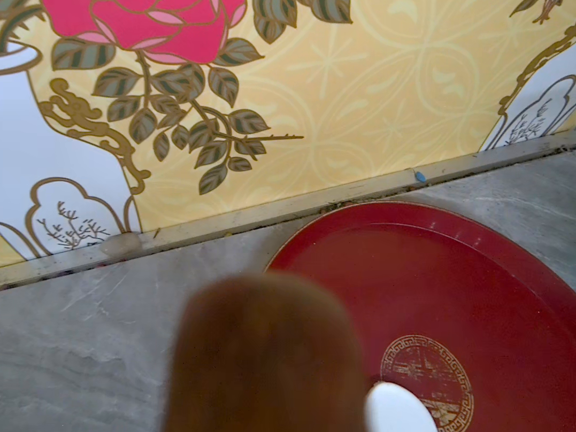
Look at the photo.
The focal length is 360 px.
front-most of the spot at (425,270), the spot at (90,122) ... The spot at (90,122).
the spot at (24,120) camera range ... 23.6 centimeters.
distance from camera to the spot at (281,21) ... 25.2 centimeters.
depth reading for the spot at (427,135) ... 42.6 centimeters.
